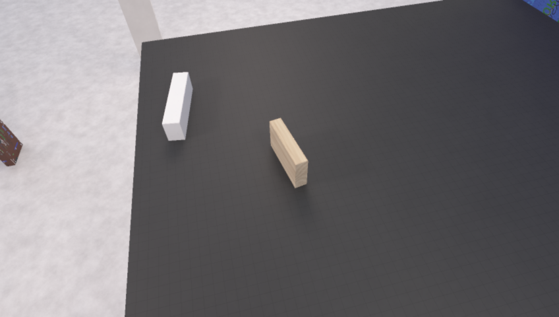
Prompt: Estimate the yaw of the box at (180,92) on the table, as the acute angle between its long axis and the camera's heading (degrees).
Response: 3 deg

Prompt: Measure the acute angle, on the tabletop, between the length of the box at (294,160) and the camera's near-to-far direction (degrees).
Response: 22 deg

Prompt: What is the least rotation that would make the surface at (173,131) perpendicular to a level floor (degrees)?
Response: 0 deg

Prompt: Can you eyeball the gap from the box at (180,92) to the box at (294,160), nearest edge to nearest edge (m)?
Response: 0.140 m

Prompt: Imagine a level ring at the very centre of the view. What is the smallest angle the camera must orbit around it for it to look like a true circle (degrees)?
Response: 41 deg

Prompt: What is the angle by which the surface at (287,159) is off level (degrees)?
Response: 90 deg

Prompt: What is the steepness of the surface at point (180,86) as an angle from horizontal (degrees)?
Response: 0 deg

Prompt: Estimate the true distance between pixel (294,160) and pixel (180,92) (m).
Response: 0.248 m

